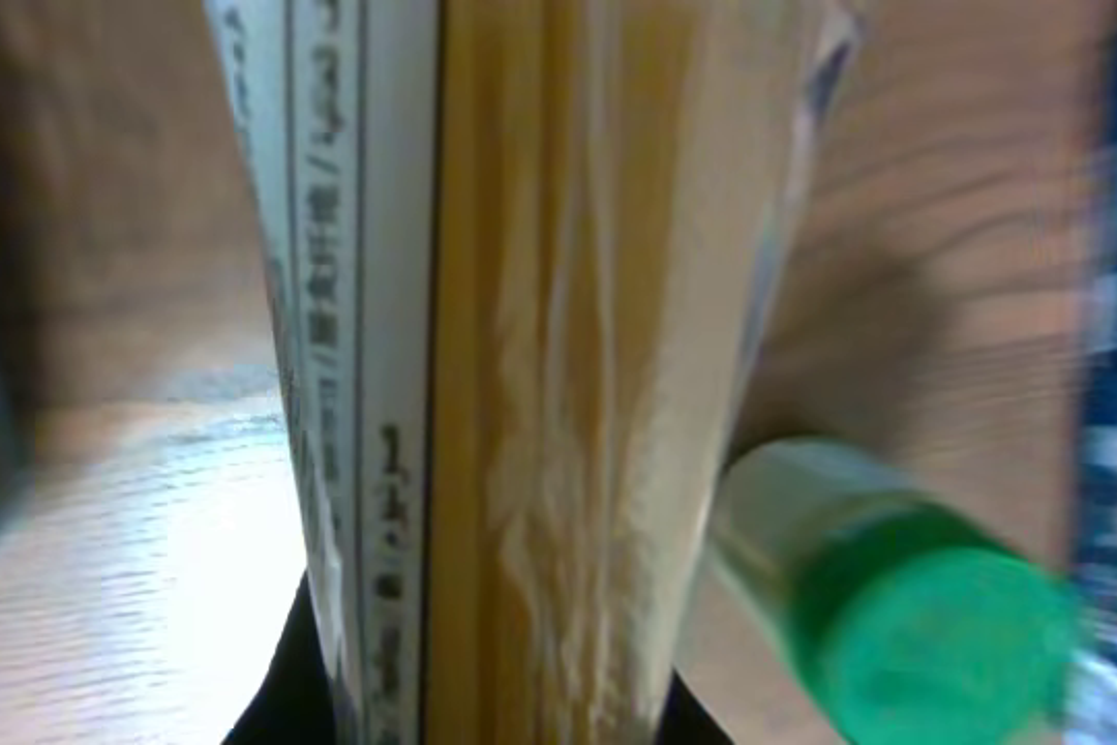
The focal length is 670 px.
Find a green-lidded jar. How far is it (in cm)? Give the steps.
Location: (919, 621)
Endpoints: (816, 701), (944, 510)
Apparent size = √((944 - 816)² + (701 - 510)²) = 230 px
Real size ≈ 5.9 cm
Depth = focal length · real size / apparent size = 670 · 5.9 / 230 = 17.2 cm
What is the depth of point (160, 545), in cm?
23.6
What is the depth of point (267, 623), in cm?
24.5
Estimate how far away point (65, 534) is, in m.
0.233
